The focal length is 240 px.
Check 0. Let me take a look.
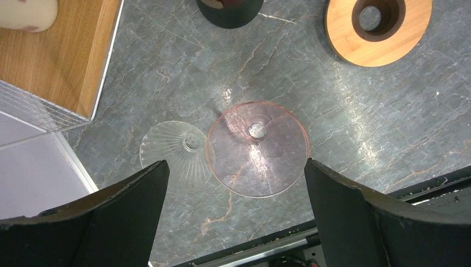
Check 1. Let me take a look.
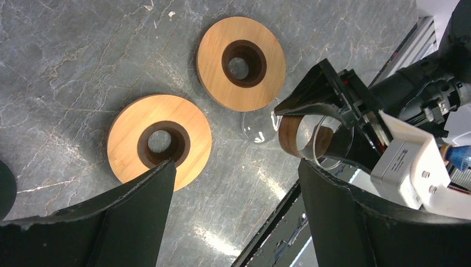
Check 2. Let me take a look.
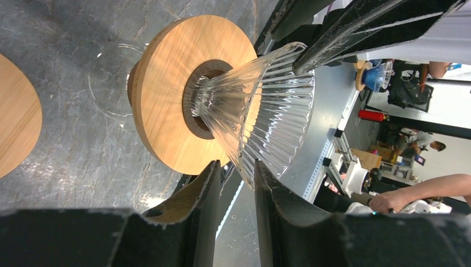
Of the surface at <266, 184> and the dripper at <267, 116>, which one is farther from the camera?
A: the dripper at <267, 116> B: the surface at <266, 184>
A
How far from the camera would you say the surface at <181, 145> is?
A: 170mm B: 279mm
A
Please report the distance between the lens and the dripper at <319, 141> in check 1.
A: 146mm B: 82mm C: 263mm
C
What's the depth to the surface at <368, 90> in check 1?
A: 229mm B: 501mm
A
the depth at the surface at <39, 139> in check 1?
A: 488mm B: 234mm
B
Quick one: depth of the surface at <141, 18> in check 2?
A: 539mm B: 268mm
B
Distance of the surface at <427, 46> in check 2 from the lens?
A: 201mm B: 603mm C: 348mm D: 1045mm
C
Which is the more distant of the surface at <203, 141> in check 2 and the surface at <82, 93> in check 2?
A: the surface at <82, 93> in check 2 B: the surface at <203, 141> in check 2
A
